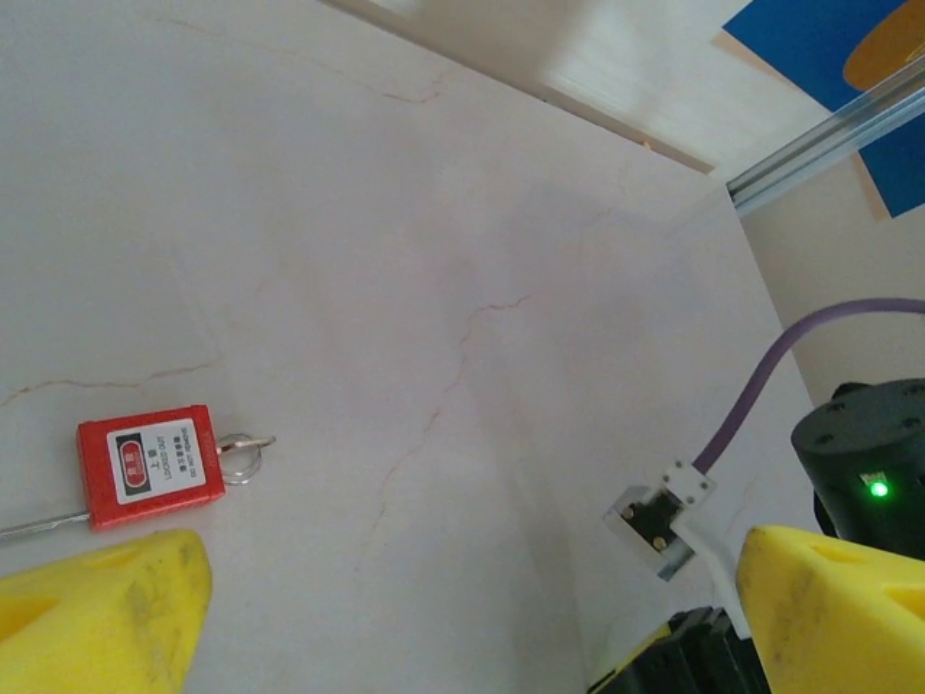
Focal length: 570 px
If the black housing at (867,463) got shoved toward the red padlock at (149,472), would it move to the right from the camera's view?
no
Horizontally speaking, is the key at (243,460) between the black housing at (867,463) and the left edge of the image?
yes
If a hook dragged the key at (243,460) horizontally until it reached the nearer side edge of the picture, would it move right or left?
left
